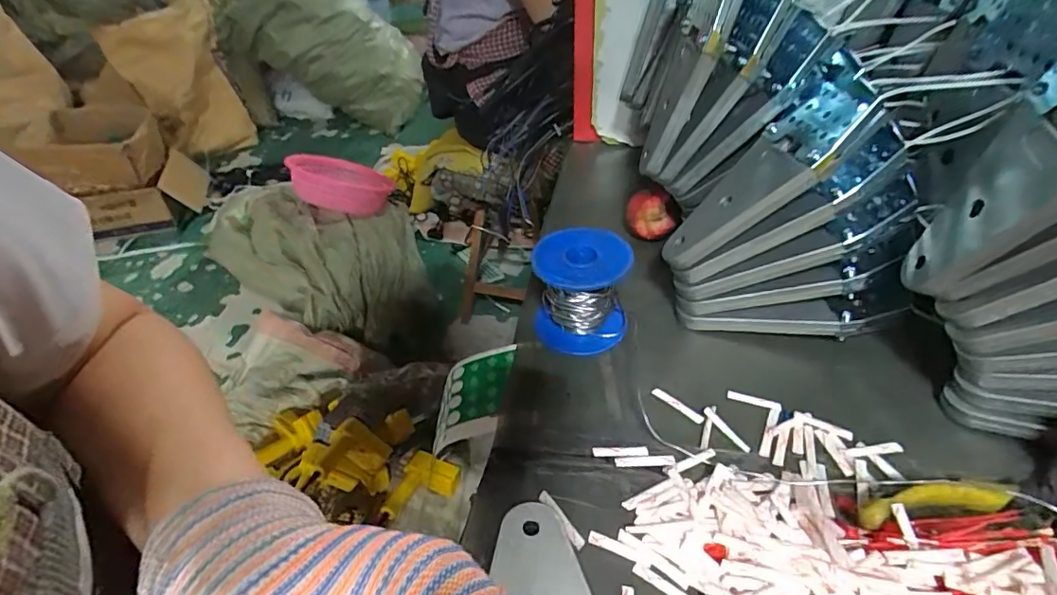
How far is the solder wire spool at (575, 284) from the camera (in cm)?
36.1
